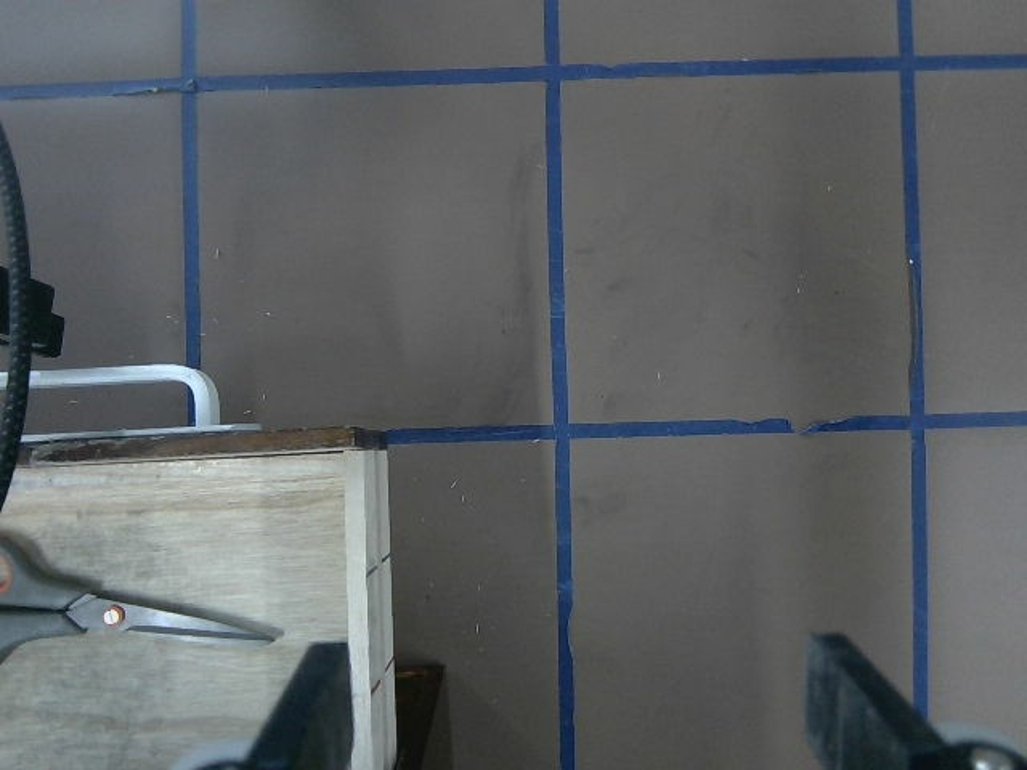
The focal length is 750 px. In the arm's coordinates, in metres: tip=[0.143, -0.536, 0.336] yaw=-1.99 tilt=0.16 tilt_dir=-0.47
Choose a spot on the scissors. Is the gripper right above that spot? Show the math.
Scissors: at (44, 605)
Going straight down, the gripper lands at: (537, 499)
Offset right in the picture ≈ -0.246 m
Offset up in the picture ≈ -0.032 m
Picture right, in the arm's axes = (cos(yaw), sin(yaw)) = (cos(-1.99), sin(-1.99)) = (-0.407, -0.913)
Picture up, in the arm's axes = (-sin(yaw), cos(yaw)) = (0.913, -0.407)
Move = offset right × picture right + offset up × picture up = -0.246 × (-0.407, -0.913) + (-0.032) × (0.913, -0.407) = (0.071, 0.238) m
New position = tip + move = (0.143, -0.536) + (0.071, 0.238) = (0.214, -0.298) m
Distance to move = √(0.071² + 0.238²) = 0.248 m
Lined up (within 0.02 m)? 0.248 ≥ 0.02, so no
